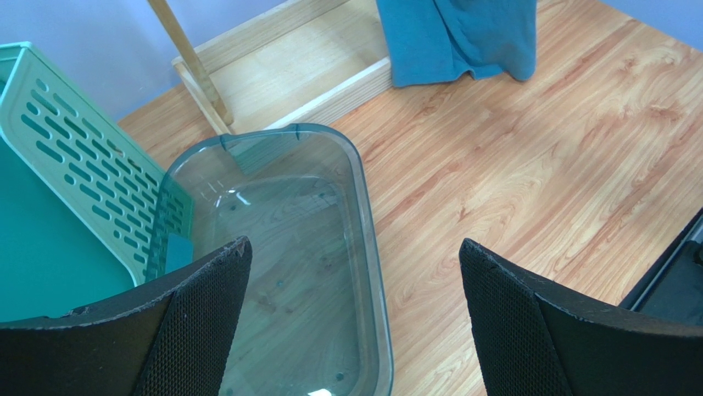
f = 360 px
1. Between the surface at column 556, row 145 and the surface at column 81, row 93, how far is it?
583 millimetres.
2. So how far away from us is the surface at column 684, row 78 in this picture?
562 millimetres.
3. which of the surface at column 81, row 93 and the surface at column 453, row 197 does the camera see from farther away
The surface at column 453, row 197.
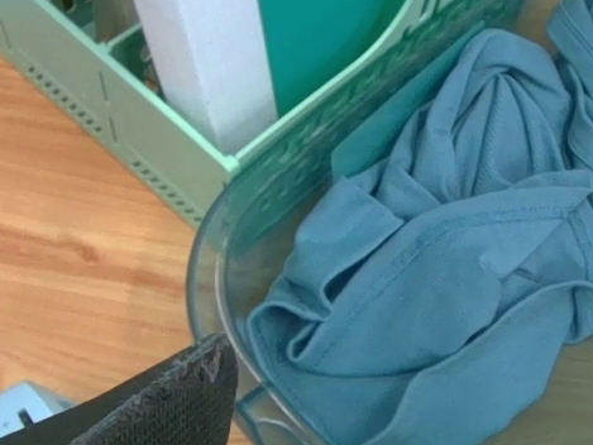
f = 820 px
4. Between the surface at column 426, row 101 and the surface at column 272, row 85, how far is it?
93 millimetres.
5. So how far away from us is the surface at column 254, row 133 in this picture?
410 millimetres.
